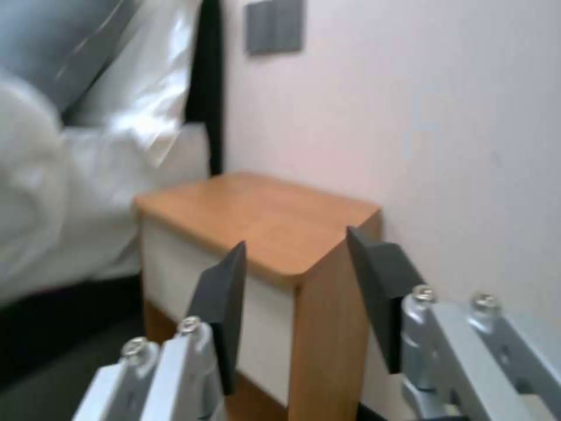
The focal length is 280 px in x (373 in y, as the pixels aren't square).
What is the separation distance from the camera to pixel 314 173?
2.269ft

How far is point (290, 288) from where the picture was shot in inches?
14.24

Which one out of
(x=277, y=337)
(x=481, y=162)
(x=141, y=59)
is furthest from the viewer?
(x=141, y=59)

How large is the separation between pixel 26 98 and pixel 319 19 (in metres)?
0.538

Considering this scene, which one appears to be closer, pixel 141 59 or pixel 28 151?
pixel 28 151

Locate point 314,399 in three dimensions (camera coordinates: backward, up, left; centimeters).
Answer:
(-45.6, -22.3, -5.3)

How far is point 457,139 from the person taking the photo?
19.86 inches

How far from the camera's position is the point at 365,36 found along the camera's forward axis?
0.570 m

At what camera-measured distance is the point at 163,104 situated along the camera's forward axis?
694 mm

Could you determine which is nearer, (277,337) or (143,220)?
(277,337)

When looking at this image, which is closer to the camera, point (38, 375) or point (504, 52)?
point (504, 52)

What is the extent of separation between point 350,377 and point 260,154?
469 mm

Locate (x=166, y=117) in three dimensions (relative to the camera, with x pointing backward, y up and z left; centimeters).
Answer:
(-69.5, 17.9, 28.1)

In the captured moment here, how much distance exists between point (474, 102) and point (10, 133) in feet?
2.343

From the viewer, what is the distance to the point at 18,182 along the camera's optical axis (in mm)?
403

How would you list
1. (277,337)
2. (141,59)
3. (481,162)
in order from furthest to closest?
1. (141,59)
2. (481,162)
3. (277,337)

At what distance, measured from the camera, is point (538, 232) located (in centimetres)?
45.9

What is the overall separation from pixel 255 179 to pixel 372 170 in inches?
11.71

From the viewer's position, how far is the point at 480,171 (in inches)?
19.40

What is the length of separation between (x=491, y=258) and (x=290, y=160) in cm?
44.6

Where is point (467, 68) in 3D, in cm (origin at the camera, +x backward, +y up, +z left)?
(-48.0, 18.7, -31.8)

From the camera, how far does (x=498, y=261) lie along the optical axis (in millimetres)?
498

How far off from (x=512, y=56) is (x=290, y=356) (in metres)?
0.487
